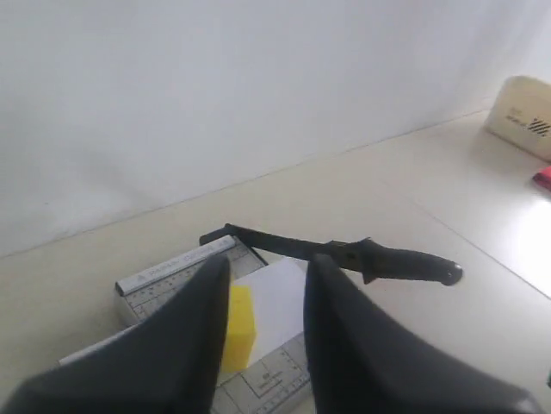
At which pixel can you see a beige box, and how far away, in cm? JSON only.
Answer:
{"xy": [521, 116], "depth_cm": 112.4}

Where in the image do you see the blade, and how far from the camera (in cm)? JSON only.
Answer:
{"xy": [344, 253], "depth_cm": 46.1}

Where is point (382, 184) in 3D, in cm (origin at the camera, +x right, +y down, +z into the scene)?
(21.8, -0.8, 85.1)

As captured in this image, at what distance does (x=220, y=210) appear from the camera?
0.701 m

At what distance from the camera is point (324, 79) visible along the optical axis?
726mm

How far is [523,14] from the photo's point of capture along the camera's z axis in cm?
102.5

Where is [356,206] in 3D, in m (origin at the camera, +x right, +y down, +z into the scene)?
(0.151, 0.034, 0.773)

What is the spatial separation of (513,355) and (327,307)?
59.1cm

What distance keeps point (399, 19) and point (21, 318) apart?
72.6cm

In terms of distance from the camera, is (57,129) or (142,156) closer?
(57,129)

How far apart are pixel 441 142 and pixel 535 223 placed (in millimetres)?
299

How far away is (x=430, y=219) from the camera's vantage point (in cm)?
78.0

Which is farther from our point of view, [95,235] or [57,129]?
[95,235]

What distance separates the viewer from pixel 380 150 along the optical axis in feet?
3.170

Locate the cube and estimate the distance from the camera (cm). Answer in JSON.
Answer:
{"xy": [239, 335], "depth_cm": 41.1}

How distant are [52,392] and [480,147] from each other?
3.783ft

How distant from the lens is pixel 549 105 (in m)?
1.073

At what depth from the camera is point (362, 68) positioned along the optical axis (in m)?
0.773

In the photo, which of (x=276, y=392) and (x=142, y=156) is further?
(x=142, y=156)

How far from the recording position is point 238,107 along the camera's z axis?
64.2 centimetres

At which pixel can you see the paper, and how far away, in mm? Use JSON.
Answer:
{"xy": [277, 297], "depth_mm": 532}
